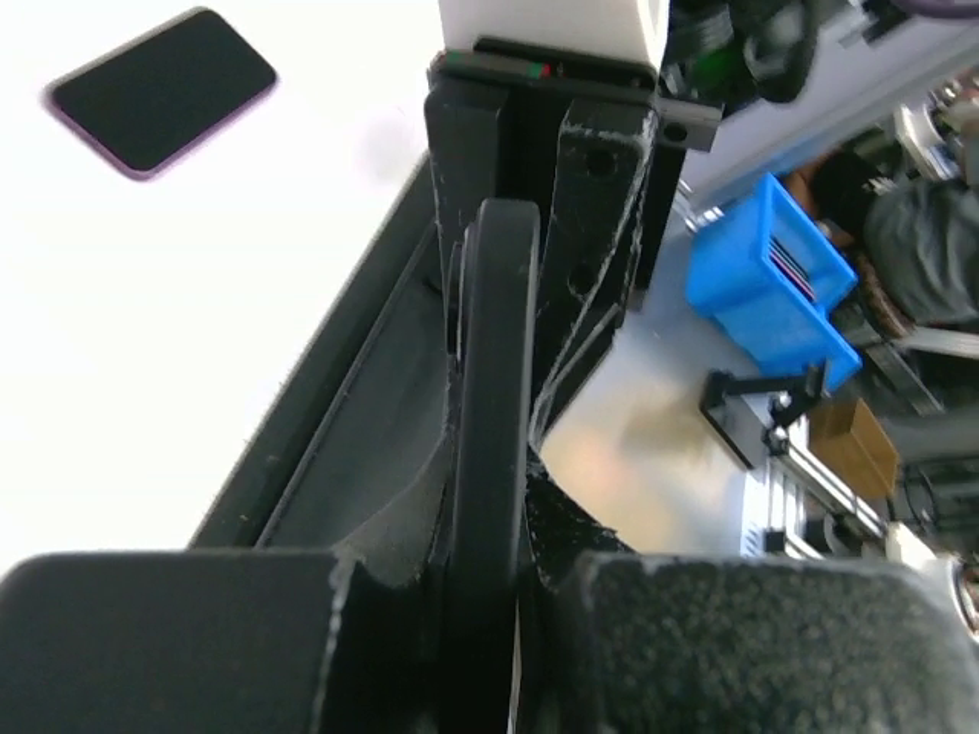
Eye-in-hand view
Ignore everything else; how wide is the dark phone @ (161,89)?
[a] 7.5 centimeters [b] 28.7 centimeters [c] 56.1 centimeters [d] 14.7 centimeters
a

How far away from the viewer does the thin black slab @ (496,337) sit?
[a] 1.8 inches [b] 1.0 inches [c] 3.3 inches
c

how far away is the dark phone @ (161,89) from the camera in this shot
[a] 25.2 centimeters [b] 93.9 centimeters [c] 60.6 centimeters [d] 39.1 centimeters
d

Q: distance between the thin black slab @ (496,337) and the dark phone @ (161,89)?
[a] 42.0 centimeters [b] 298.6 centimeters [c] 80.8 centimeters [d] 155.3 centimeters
a

